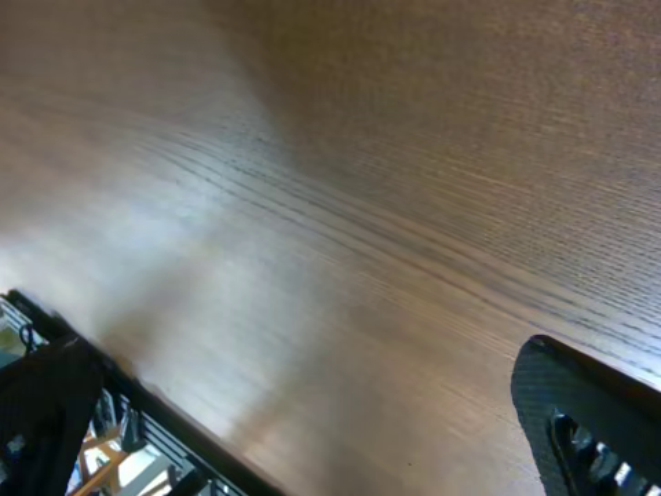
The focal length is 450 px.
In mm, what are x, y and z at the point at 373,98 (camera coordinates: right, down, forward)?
(24, -83, 249)

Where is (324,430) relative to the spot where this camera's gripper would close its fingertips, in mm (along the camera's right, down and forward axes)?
(0, 121, 287)

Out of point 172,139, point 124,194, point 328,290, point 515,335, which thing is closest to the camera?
point 515,335

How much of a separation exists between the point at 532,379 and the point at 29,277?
73.4 centimetres

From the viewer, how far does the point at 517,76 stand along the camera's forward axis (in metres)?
0.208

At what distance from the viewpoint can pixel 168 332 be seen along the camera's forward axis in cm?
46.5

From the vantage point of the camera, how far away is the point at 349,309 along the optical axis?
1.036 ft

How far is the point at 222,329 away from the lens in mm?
410

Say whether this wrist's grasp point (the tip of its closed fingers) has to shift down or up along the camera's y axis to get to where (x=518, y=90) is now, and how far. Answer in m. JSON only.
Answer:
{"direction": "up", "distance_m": 0.107}

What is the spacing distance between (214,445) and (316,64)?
1.416ft

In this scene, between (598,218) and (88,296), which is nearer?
(598,218)

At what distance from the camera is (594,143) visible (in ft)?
0.665

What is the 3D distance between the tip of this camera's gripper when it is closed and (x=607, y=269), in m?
0.186

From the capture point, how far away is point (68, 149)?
442 millimetres

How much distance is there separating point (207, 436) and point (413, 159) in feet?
1.355

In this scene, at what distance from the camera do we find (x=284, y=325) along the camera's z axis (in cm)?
35.9

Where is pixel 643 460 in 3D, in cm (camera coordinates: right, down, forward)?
(4.3, 2.9, 6.4)

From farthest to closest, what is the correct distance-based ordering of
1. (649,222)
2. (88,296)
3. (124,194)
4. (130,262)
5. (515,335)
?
(88,296) → (130,262) → (124,194) → (515,335) → (649,222)

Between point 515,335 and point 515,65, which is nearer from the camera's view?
point 515,65

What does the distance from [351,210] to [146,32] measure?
0.680 feet

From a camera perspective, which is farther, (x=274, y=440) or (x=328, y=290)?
(x=274, y=440)

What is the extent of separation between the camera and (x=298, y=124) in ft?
0.922

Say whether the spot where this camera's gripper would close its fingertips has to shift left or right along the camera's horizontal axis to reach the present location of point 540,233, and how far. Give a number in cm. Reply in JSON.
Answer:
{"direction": "right", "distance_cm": 11.0}

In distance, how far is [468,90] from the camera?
0.725 ft

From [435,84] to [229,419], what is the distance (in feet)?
1.274

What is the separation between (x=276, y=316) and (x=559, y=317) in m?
0.204

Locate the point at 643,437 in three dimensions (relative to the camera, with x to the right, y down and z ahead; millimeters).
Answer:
(43, 26, 64)
